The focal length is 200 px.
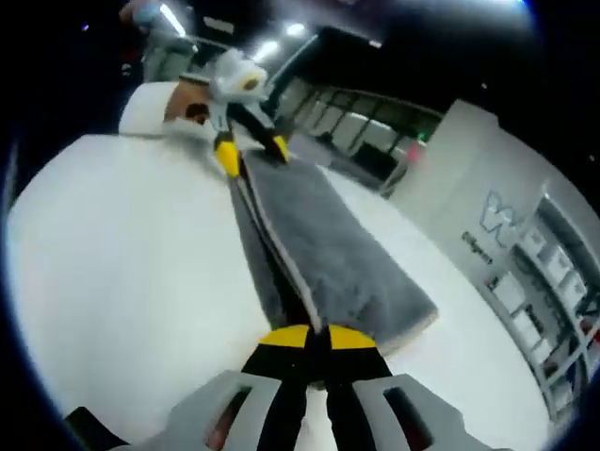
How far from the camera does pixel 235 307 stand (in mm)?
120

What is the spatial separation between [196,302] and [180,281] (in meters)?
0.018

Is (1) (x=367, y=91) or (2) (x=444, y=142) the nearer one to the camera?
(2) (x=444, y=142)

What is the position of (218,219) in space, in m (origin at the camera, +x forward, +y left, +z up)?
(0.186, 0.080, 0.007)

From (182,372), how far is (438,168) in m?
2.788

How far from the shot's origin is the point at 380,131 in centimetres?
365.8

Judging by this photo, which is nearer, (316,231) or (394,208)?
(316,231)

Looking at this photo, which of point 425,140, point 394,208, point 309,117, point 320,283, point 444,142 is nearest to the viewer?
point 320,283

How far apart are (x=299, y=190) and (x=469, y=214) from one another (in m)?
2.587

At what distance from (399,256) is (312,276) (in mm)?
301

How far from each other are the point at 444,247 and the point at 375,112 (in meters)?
3.340

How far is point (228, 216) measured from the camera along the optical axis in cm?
19.8

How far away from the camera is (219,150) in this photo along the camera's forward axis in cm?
22.4

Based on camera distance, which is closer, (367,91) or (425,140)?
(425,140)

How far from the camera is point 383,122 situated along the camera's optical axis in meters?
3.604

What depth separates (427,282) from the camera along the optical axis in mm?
325

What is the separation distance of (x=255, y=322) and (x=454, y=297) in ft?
1.525

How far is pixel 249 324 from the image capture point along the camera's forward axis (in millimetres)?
114

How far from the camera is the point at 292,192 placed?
24.1cm

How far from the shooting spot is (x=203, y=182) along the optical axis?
22.7 centimetres

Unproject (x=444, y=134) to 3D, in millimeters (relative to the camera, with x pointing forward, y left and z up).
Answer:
(1957, -1893, 1254)

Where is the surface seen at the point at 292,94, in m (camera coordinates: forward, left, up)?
(5.011, 0.282, 3.865)

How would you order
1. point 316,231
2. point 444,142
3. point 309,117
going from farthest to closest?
point 309,117 > point 444,142 > point 316,231
